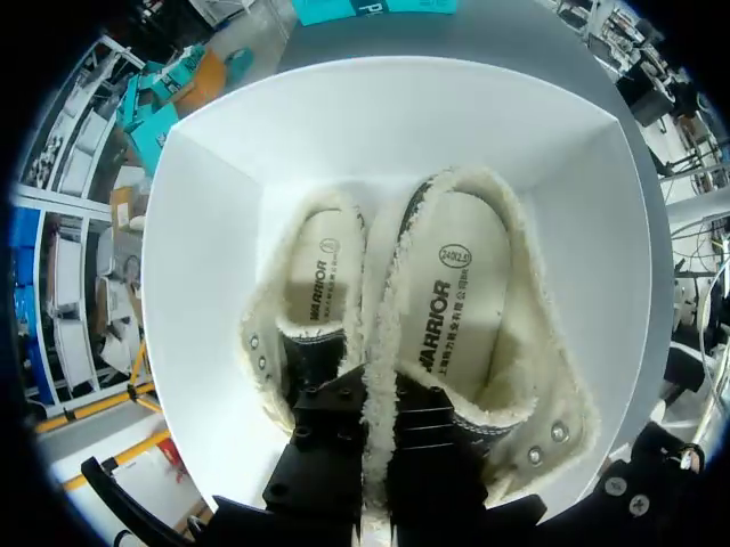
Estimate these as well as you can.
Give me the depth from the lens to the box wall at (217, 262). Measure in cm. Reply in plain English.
The distance from the camera to the box wall at (217, 262) is 17.7 centimeters.
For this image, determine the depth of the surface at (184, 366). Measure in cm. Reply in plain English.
Relative to the camera, the surface at (184, 366) sits at a depth of 13.2 centimeters.
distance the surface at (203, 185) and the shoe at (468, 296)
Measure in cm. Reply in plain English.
Measured in 3D, the distance from the surface at (203, 185) to the shoe at (468, 296) is 20.6 centimeters.
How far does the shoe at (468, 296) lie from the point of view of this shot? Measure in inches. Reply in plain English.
The z-distance from the camera to the shoe at (468, 296) is 5.0 inches.
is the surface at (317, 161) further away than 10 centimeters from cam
yes
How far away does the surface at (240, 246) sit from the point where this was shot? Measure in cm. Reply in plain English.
From the viewpoint of this photo, the surface at (240, 246) is 20.9 centimeters away.
